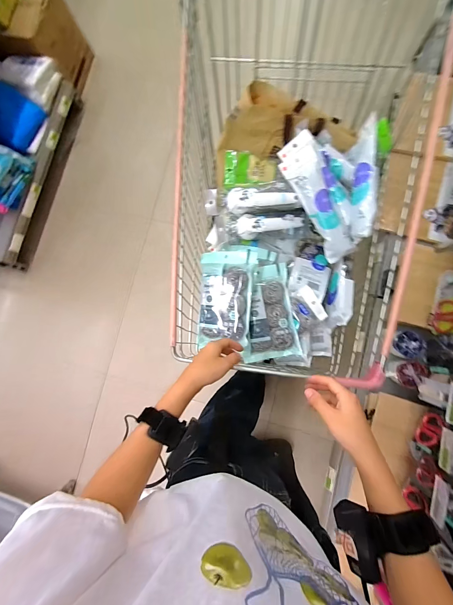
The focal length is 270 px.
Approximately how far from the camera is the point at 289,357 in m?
0.74

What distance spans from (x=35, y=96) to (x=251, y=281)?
144.2cm

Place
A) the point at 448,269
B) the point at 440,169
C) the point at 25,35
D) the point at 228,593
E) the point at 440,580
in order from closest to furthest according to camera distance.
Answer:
1. the point at 228,593
2. the point at 440,580
3. the point at 448,269
4. the point at 440,169
5. the point at 25,35

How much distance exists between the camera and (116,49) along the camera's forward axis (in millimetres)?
1449

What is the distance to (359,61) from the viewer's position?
0.60 meters

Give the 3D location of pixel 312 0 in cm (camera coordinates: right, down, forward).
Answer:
(17.4, -60.7, 55.0)

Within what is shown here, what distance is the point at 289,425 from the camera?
1.19m

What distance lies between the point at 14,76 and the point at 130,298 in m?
1.27

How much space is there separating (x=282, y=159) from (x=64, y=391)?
1.99m

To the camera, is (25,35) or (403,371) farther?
(25,35)

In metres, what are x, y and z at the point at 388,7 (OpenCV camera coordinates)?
(0.313, -0.571, 0.529)

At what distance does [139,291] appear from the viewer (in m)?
1.38

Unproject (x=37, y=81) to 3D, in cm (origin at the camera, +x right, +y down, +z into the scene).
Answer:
(-85.3, -99.4, 123.0)

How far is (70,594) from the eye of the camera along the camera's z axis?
178 millimetres

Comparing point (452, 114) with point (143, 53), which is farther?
point (143, 53)

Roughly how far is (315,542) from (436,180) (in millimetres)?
1298

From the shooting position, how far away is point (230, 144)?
80.9 centimetres

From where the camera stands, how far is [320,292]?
0.74 metres

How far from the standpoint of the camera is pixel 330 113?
0.73m

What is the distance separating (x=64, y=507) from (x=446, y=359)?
0.88 metres

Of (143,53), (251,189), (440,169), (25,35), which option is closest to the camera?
(251,189)

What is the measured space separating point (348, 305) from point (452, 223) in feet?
2.43

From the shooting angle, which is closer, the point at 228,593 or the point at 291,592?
the point at 228,593
